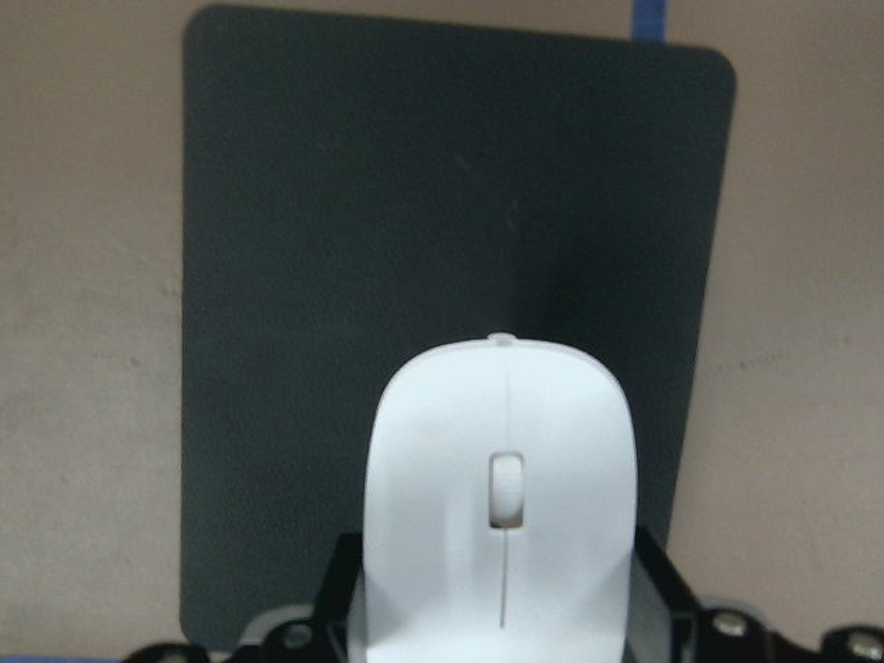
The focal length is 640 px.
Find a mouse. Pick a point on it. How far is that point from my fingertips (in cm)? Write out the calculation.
Where the fingertips would meet: pixel (493, 567), depth ≈ 16.0 cm
Mouse: pixel (499, 528), depth ≈ 13.9 cm
Forward = object depth - fingertip depth = 13.9 - 16.0 = -2.1 cm
Right of the fingertips ≈ 0.0 cm
Down from the fingertips ≈ -1.6 cm
Distance = √(forward² + right² + down²) = √((-2.1)² + 0.0² + (-1.6)²) = 2.6 cm
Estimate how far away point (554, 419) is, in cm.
13.9
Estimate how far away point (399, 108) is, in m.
0.192
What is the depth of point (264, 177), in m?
0.195
